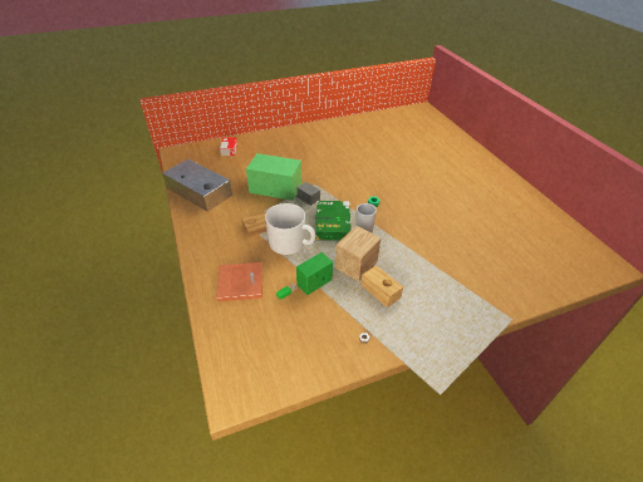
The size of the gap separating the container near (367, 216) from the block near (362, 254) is 3.5 centimeters.
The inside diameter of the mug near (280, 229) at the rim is 8.0 centimeters.
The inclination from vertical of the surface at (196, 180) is 90°.
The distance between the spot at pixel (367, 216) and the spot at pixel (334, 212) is 10.0 centimeters.
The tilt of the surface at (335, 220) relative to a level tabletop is 0°.
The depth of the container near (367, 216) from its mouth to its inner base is 6.8 centimeters.
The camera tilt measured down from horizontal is 44°.
